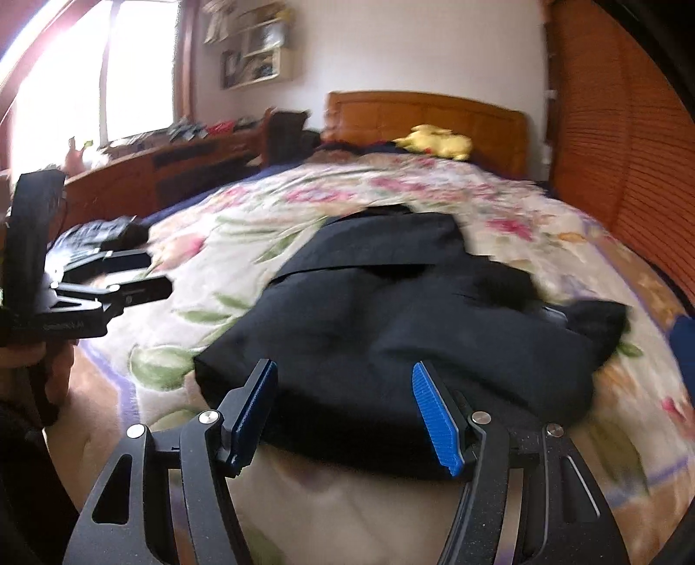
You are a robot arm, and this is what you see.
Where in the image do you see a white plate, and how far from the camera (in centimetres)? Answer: I'd need a view that shows the white plate, and this one doesn't.
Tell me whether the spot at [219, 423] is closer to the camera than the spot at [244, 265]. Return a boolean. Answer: True
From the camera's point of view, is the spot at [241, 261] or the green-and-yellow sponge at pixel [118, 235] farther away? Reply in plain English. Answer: There isn't a green-and-yellow sponge in this view.
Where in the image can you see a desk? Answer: [174, 165]
